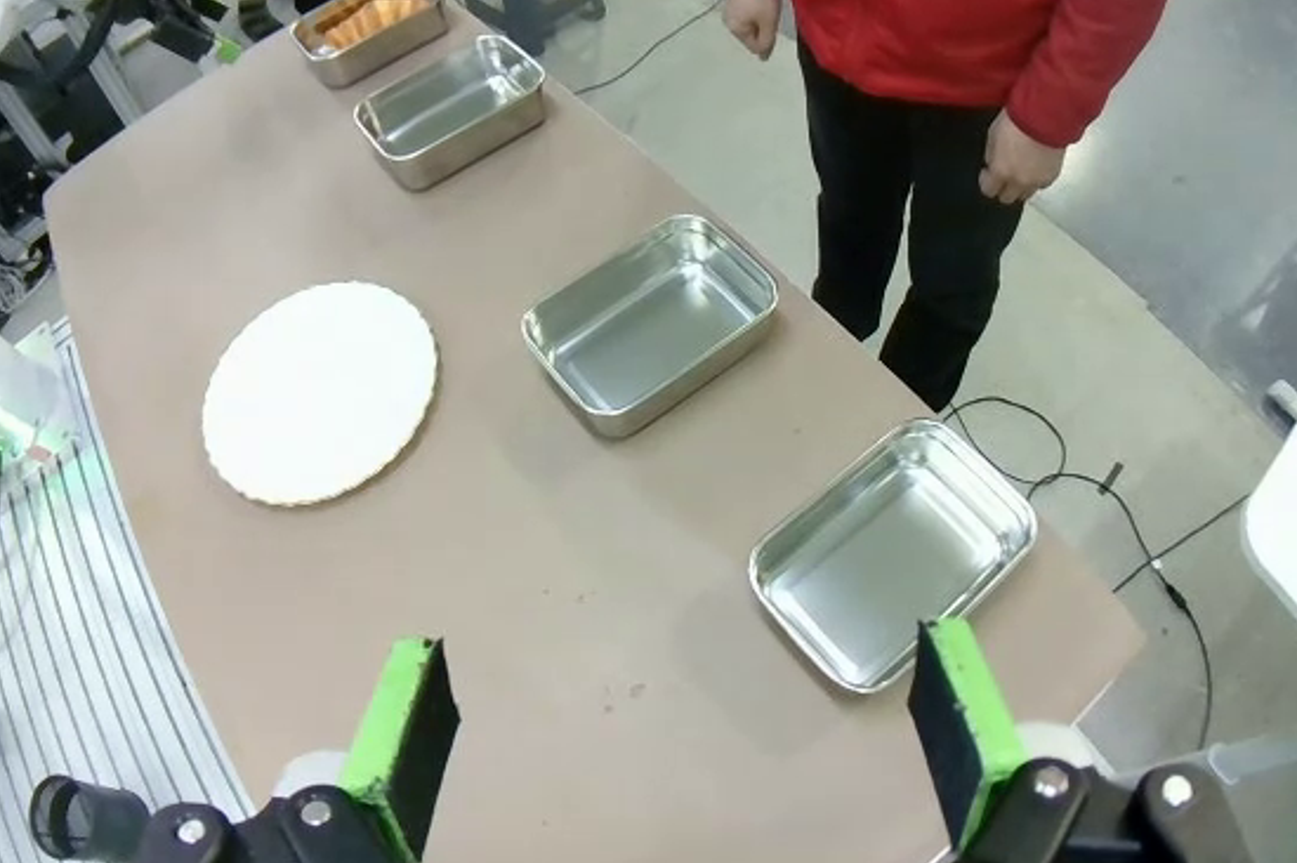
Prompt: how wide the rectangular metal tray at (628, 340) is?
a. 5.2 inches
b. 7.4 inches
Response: b

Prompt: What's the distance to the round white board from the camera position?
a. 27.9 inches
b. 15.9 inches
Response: a

